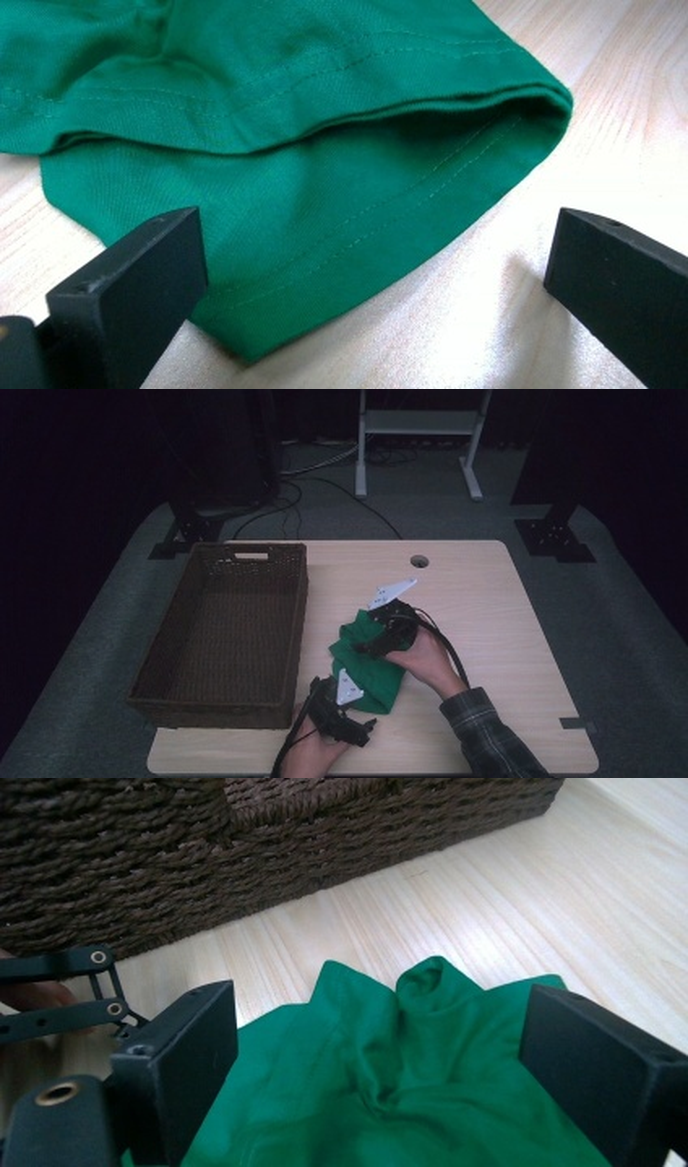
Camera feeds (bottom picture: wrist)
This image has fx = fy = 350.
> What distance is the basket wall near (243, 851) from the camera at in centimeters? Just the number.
18.4
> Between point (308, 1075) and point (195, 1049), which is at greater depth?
point (308, 1075)
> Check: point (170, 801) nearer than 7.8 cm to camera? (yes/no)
No
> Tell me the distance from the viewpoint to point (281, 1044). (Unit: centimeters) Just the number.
17.7
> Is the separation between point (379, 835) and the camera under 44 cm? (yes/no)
Yes
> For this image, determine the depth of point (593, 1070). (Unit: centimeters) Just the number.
7.1
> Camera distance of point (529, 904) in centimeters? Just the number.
22.6
